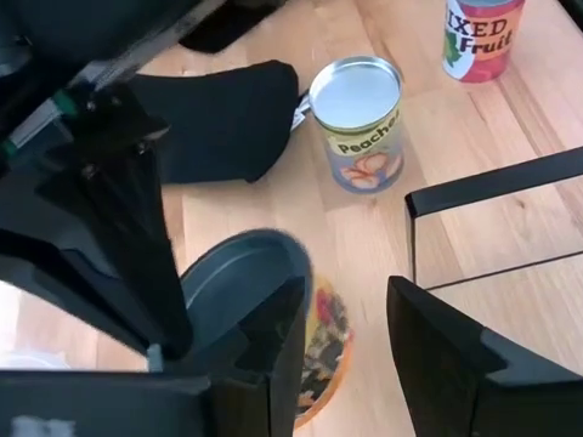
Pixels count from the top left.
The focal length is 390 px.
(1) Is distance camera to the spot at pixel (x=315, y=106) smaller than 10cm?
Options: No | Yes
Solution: No
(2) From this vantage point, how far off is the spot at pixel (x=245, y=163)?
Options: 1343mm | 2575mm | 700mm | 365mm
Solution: 365mm
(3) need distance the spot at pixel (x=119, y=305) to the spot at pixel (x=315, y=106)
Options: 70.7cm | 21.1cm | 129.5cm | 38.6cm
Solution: 21.1cm
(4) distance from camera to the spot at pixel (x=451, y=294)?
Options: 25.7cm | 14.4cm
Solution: 25.7cm
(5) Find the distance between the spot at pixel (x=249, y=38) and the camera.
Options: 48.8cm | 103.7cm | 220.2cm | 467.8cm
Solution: 48.8cm
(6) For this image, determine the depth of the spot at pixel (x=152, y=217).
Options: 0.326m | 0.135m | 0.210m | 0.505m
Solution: 0.135m
